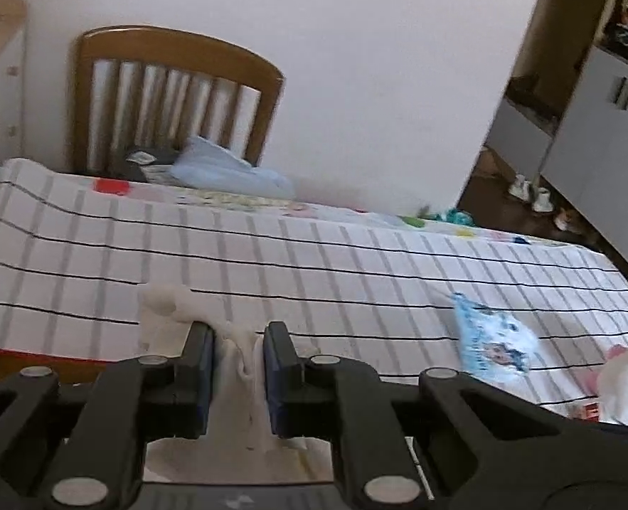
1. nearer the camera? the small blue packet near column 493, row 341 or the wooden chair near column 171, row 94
The small blue packet, by the look of it.
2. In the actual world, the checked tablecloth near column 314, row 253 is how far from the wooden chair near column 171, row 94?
The distance is about 0.710 meters.
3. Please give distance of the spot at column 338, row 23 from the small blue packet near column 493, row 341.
Just about 0.902 meters.
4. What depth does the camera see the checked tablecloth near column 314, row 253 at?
0.578 meters from the camera.
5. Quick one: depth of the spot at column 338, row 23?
Approximately 1.167 meters.
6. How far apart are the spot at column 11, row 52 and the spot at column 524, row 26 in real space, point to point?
roughly 1.286 meters
